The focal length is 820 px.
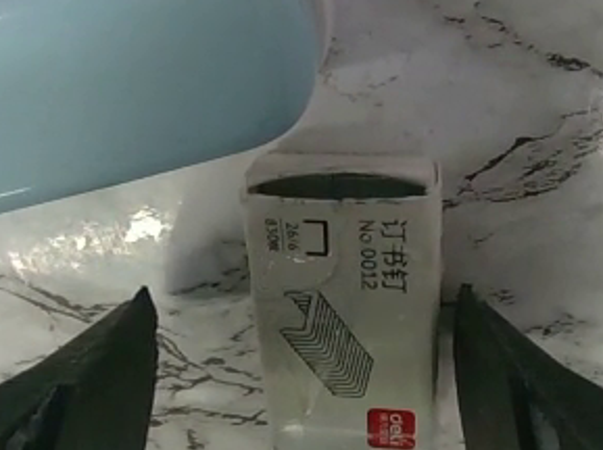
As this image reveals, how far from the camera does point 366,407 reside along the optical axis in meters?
0.145

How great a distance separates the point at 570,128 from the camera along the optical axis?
0.132 metres

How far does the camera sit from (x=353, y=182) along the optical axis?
0.128 m

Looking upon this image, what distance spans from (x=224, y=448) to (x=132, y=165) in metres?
0.093

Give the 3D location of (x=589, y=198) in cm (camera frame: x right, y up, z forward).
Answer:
(4.9, 0.4, 13.7)

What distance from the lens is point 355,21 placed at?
130 millimetres

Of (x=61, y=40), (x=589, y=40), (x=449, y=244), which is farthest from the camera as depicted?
(x=449, y=244)

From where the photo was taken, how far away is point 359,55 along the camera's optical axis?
133 millimetres

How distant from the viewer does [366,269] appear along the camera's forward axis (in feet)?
0.433

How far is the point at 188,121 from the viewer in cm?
10.1

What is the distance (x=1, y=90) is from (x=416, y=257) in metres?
0.065

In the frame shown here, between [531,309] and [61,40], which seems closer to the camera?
[61,40]

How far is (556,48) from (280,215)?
1.99 inches

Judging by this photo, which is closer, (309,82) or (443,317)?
(309,82)

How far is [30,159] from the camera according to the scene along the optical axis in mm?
102

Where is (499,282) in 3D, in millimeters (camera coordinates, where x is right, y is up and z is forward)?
(36, -10, 147)

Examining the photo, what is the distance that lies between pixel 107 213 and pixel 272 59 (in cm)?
6.8

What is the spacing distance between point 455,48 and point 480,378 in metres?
0.052

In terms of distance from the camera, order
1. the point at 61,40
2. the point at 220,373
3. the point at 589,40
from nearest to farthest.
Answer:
the point at 61,40 < the point at 589,40 < the point at 220,373

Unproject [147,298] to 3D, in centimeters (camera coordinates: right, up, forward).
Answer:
(-2.7, -1.3, 14.4)

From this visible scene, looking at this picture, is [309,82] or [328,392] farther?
[328,392]

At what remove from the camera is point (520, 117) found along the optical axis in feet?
0.435

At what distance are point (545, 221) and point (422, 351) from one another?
31mm
